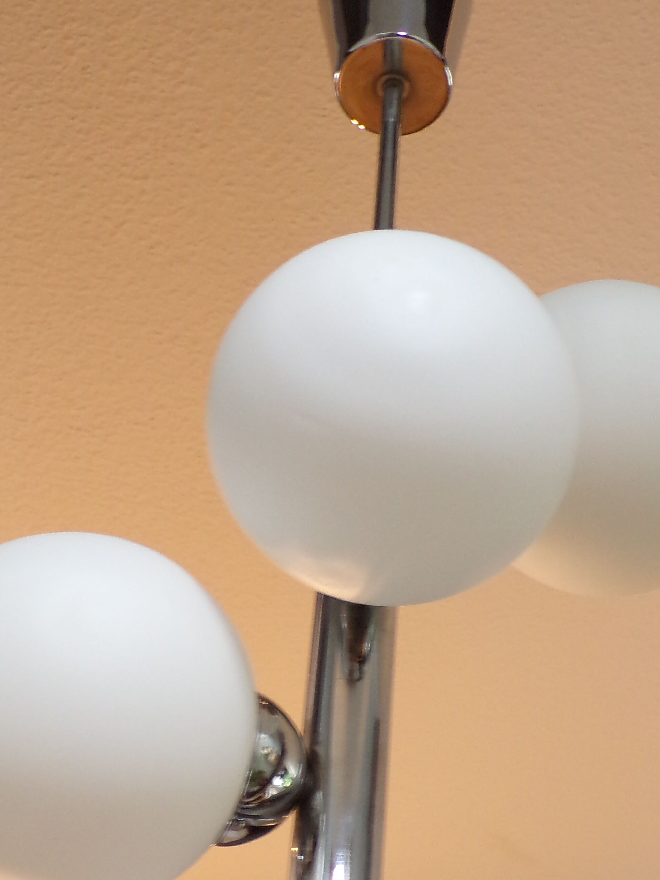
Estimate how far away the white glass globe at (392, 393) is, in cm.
65.7
